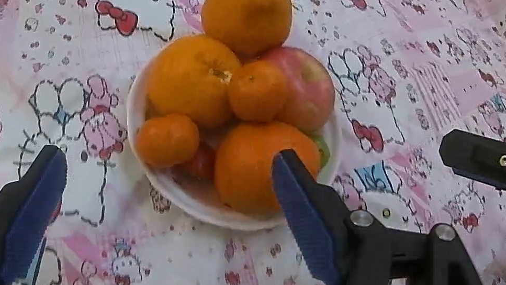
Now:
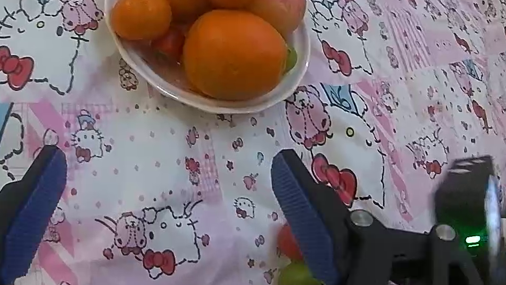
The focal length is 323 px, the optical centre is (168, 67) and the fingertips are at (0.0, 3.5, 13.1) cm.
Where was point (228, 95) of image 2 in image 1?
[263, 209]
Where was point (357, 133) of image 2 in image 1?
[393, 213]
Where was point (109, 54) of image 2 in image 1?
[138, 178]
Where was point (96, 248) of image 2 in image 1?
out of view
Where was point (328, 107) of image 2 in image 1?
[364, 193]
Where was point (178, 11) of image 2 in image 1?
[205, 128]
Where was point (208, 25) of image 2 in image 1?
[238, 145]
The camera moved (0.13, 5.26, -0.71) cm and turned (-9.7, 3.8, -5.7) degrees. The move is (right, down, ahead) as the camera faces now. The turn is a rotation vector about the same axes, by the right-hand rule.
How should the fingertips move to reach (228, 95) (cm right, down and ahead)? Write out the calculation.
Same point in image 1: (263, 209)
Lens distortion: too large to triangulate
Depth by eye ~ 23.7 cm
Right of the camera = (x - centre x) * depth / focal length = (228 - 168) * 23.7 / 323 = 4.4 cm
Down from the camera = (y - centre y) * depth / focal length = (95 - 67) * 23.7 / 323 = 2.1 cm
Offset = (right, down, depth) - fingertips = (4.4, 2.1, 23.7) - (0.0, 3.5, 13.1) = (4.4, -1.4, 10.6) cm
Would the fingertips close on that exact spot? no
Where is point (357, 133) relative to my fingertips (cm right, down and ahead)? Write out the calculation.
Same point in image 1: (393, 213)
Lens distortion: too large to triangulate
Depth by eye ~ 27.4 cm
Right of the camera ~ 18.6 cm
Down from the camera ~ 6.6 cm
Offset = (right, down, depth) - fingertips = (18.6, 6.6, 27.4) - (0.0, 3.5, 13.1) = (18.6, 3.1, 14.3) cm
Would the fingertips close on that exact spot? no
